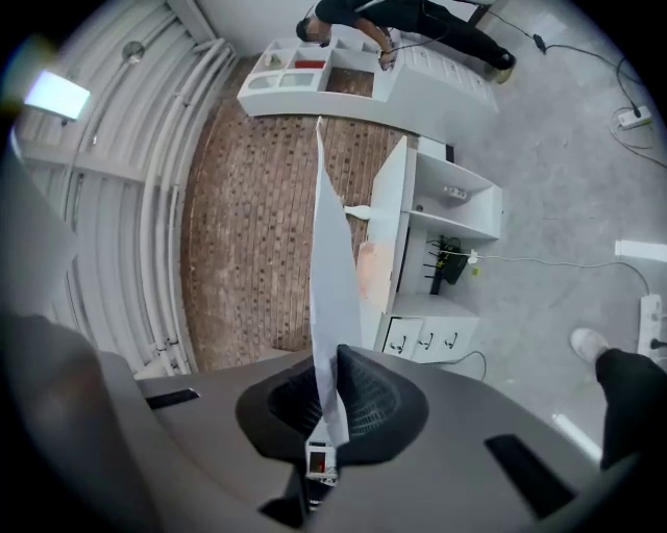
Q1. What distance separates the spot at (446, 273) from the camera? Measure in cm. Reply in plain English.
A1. The camera sees the spot at (446, 273) at a depth of 122.7 cm.

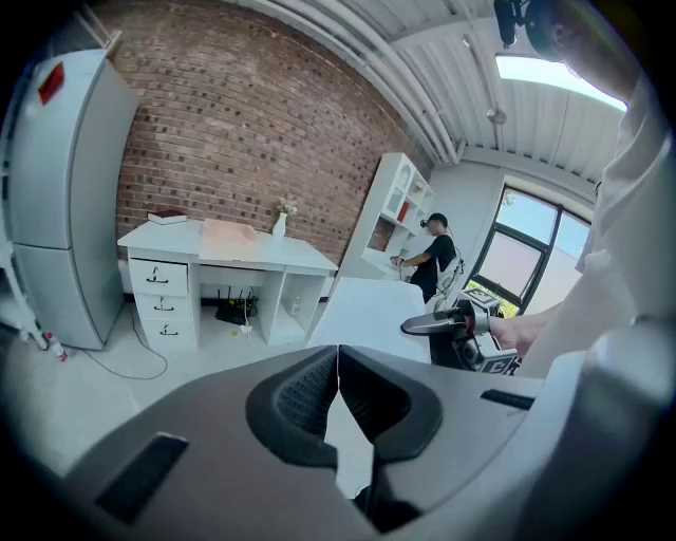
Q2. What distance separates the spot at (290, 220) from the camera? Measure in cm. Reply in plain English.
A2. The camera sees the spot at (290, 220) at a depth of 146.1 cm.

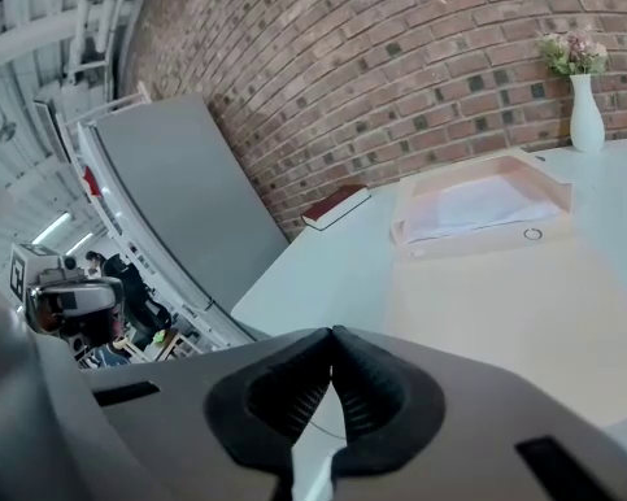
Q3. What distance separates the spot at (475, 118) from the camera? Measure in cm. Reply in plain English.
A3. The camera sees the spot at (475, 118) at a depth of 40.1 cm.

